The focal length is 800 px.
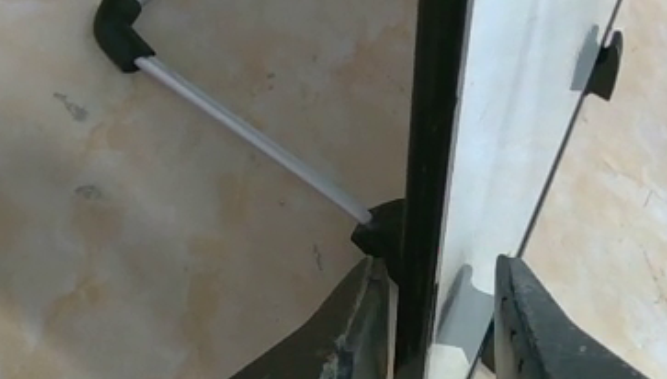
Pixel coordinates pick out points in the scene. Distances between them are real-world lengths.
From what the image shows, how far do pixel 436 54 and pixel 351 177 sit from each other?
0.578 ft

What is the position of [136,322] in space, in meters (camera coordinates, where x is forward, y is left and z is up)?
(0.209, 0.048, -0.033)

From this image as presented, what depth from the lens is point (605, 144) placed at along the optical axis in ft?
1.190

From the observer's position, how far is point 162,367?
20.7 centimetres

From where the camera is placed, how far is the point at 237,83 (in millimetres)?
261

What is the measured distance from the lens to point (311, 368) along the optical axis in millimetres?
94

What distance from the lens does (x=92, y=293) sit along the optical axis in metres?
0.207

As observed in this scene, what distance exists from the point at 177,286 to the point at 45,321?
0.034 meters

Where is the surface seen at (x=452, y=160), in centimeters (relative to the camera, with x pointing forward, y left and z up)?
(10.3, -1.6, 0.4)

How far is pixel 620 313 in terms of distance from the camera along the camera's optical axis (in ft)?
1.025

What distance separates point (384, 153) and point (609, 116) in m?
0.152

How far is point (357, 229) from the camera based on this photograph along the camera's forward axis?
0.821 feet

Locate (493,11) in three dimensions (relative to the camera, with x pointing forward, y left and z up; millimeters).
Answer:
(100, -21, 23)

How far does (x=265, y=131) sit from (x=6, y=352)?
0.102m

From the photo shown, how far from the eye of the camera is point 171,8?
261mm

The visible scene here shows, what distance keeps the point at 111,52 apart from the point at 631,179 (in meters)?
0.241

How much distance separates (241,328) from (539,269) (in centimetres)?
12.9

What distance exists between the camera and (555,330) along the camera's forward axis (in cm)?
10.5
